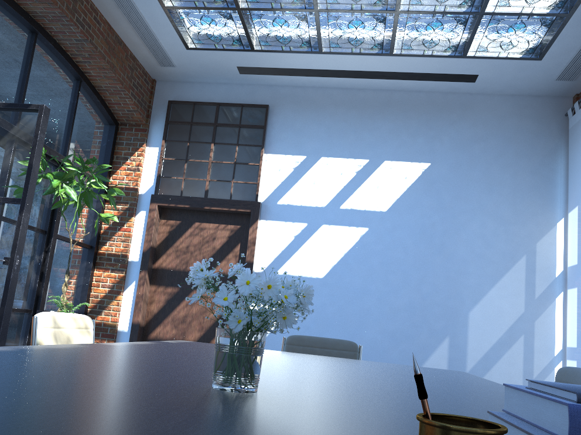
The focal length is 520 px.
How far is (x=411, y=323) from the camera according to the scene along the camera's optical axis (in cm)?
589

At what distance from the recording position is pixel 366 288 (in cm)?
604

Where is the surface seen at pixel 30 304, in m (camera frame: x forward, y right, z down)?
(5.32, -2.69, 0.91)

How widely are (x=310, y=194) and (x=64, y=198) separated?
2811 millimetres

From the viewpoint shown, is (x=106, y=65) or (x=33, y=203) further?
(x=106, y=65)

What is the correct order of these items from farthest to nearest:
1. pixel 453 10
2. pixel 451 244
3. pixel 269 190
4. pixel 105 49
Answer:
pixel 269 190
pixel 451 244
pixel 105 49
pixel 453 10

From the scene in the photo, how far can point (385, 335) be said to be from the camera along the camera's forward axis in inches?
232

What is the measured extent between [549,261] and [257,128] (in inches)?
149

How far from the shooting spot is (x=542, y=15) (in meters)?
4.84

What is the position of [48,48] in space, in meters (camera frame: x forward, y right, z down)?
(5.38, -2.48, -1.73)

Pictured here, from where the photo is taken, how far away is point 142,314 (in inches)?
245

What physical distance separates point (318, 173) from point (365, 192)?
0.62 m

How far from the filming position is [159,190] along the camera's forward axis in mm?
6560

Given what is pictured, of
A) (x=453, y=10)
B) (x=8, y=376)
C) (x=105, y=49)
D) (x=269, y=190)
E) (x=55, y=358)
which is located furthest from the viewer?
(x=269, y=190)

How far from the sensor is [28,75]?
5047 mm

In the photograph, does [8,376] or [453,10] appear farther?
[453,10]

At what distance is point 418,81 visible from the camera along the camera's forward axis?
6.26 meters

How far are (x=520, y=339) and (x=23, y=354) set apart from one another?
547 cm

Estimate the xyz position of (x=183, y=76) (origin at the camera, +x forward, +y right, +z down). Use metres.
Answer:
(6.76, -1.38, -1.81)

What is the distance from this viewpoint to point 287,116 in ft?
21.8

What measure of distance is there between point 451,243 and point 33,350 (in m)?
5.17

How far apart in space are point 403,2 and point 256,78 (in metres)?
2.26
